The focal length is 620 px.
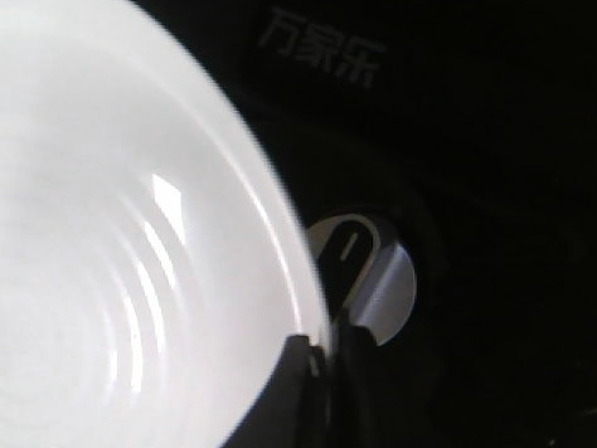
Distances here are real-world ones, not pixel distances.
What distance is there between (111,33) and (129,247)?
0.044 m

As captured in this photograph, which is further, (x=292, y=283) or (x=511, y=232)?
(x=511, y=232)

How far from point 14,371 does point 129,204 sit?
0.156ft

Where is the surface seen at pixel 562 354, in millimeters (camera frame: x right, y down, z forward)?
(78, 38, 183)

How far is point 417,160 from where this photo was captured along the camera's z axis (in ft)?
0.649

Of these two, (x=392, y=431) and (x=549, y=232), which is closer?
(x=392, y=431)

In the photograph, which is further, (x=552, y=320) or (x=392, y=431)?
(x=552, y=320)

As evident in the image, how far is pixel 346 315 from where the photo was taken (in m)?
0.169

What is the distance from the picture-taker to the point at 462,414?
192mm

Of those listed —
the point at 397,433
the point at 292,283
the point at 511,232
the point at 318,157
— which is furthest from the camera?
the point at 318,157

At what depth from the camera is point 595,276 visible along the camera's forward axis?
0.180 metres

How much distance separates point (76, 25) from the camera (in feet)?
0.414

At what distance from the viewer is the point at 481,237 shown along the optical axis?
7.53 inches

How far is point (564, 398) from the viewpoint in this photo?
0.182 meters

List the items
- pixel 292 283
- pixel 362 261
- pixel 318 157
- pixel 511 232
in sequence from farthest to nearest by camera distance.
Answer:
pixel 318 157 → pixel 511 232 → pixel 362 261 → pixel 292 283

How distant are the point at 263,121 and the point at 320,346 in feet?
0.406

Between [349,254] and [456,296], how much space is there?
4.6 cm

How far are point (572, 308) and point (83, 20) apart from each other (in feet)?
0.495

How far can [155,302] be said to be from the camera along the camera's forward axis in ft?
0.442

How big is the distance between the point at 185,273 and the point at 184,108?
0.113ft

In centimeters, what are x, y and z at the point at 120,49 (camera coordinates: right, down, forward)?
(-3.6, -3.5, 12.5)

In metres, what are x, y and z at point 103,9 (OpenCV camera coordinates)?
(-0.038, -0.042, 0.123)

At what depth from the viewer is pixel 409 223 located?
0.651 feet
